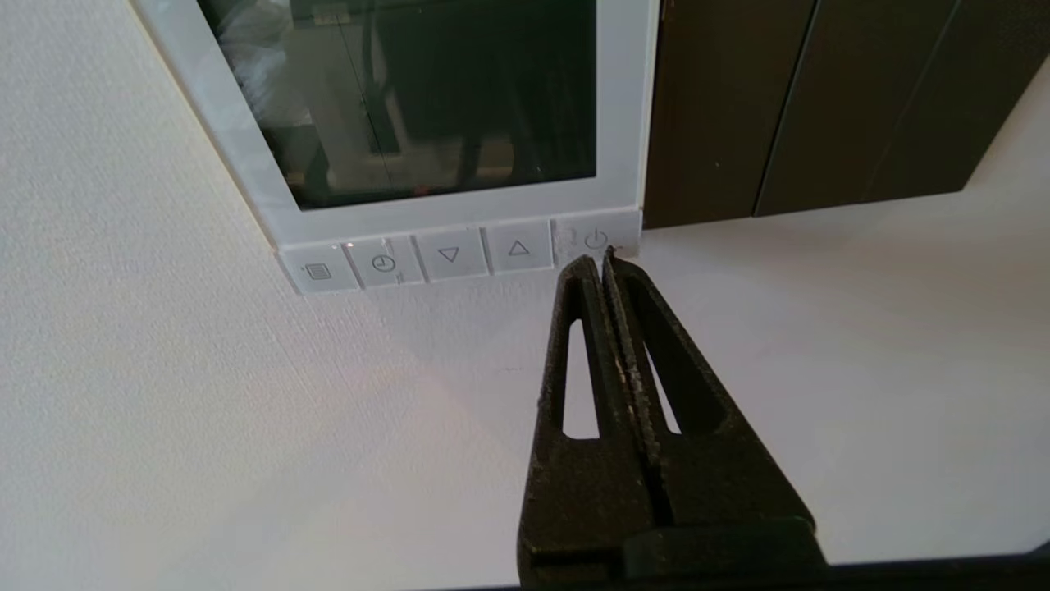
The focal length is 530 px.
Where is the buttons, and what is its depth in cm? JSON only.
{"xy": [460, 254], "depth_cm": 12.5}
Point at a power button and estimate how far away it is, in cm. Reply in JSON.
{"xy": [596, 240], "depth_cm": 12.2}
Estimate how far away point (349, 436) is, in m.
0.203
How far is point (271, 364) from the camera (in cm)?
17.2
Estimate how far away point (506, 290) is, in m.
0.160
